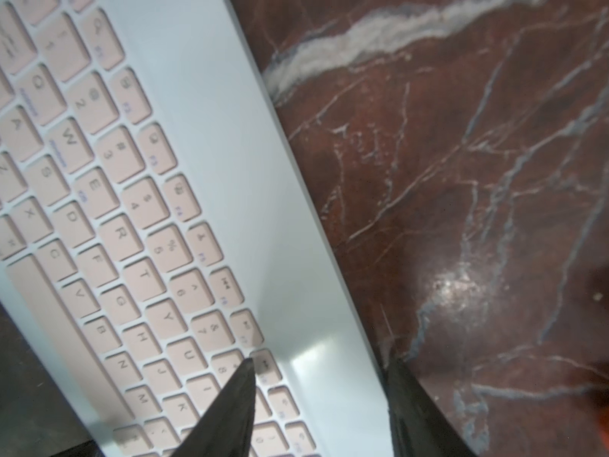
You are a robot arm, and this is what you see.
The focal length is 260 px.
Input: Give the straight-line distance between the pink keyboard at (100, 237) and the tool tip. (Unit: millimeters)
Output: It's 96 mm.
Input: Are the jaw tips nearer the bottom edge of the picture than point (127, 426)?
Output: No.
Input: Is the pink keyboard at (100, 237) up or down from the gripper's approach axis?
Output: Shift up.
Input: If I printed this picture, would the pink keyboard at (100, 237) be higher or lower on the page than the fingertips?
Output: In the picture, the pink keyboard at (100, 237) appears higher than the fingertips.
